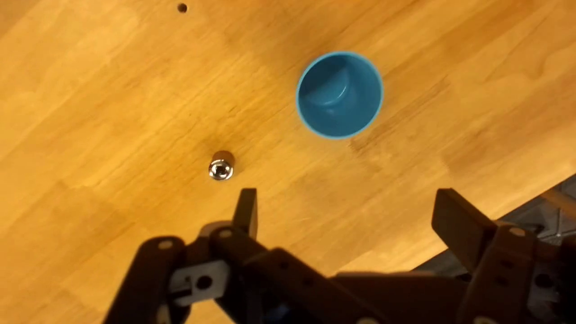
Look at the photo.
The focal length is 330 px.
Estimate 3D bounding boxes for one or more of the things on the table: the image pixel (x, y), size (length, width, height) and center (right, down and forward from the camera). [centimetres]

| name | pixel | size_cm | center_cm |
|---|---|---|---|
| silver metal socket | [221, 166] | [2.5, 2.4, 3.0] | [-7.4, 0.2, 37.7] |
| blue plastic cup | [339, 94] | [7.8, 6.4, 7.4] | [4.9, -6.9, 33.2] |

